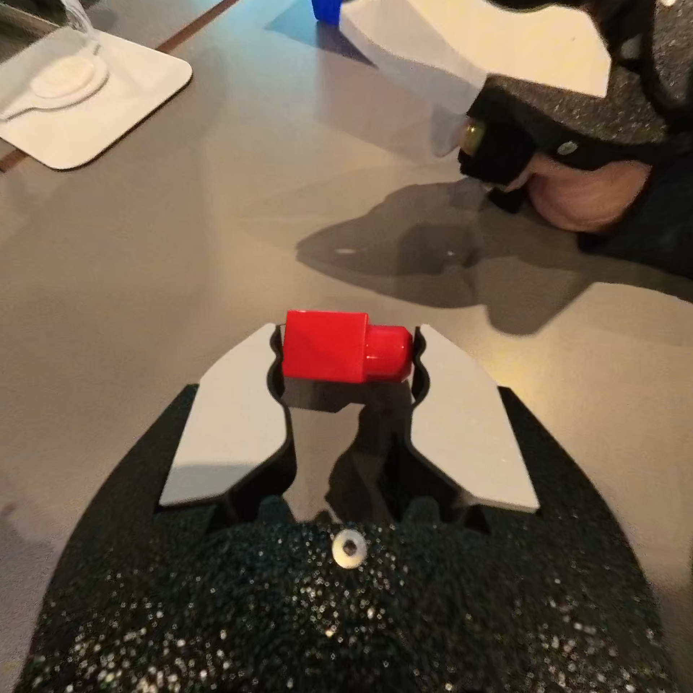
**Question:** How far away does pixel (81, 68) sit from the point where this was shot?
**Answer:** Around 293 millimeters.

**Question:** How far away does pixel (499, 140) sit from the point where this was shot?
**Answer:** Around 114 millimeters.

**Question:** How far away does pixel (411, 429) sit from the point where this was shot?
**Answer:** Around 77 millimeters.

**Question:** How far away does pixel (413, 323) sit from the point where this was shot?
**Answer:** Around 178 millimeters.

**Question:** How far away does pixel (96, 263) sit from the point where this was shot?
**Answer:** Around 215 millimeters.

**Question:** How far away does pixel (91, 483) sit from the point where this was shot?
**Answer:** Around 159 millimeters.

